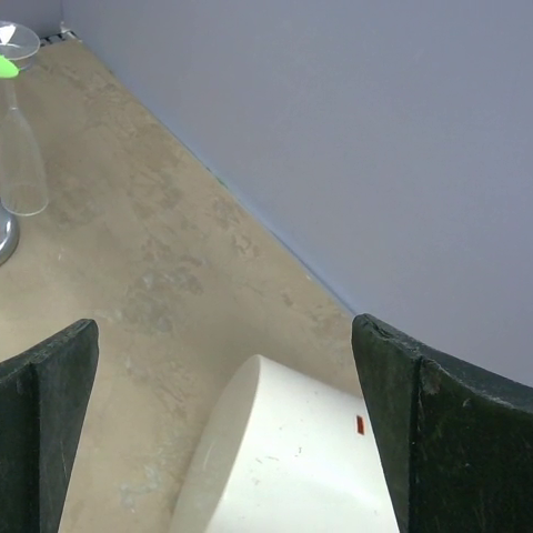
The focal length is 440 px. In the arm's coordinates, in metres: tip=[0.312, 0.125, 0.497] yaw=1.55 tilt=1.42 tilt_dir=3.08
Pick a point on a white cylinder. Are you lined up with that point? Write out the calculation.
White cylinder: at (287, 460)
Spot straight below the gripper: (115, 465)
Error right in the image ≈ 0.127 m
Error up in the image ≈ -0.016 m
Image right, in the arm's axes = (cos(yaw), sin(yaw)) = (cos(1.55), sin(1.55)) = (0.021, 1.000)
Image up, in the arm's axes = (-sin(yaw), cos(yaw)) = (-1.000, 0.021)
Move = error right · image right + error up · image up = 0.127 · (0.021, 1.000) + (-0.016) · (-1.000, 0.021) = (0.019, 0.127) m
Target = tip + move = (0.312, 0.125) + (0.019, 0.127) = (0.331, 0.252) m
Distance to move = √(0.019² + 0.127²) = 0.128 m
Lined up (within 0.02 m)? 0.128 ≥ 0.02, so no
